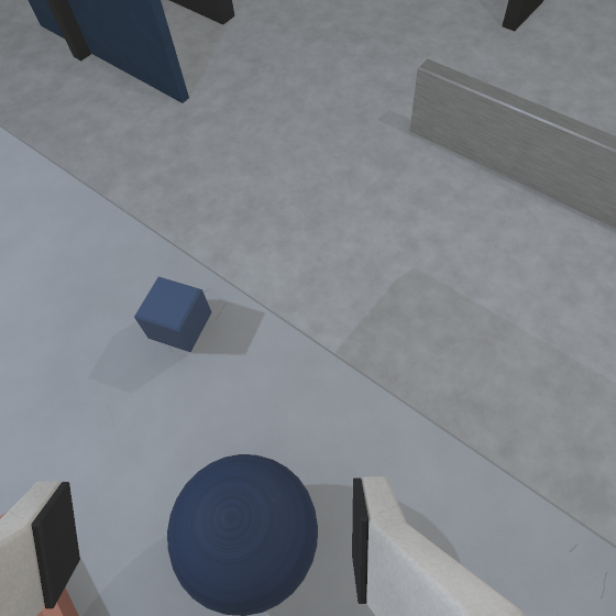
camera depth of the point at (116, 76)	1920 mm
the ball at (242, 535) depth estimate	216 mm
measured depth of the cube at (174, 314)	313 mm
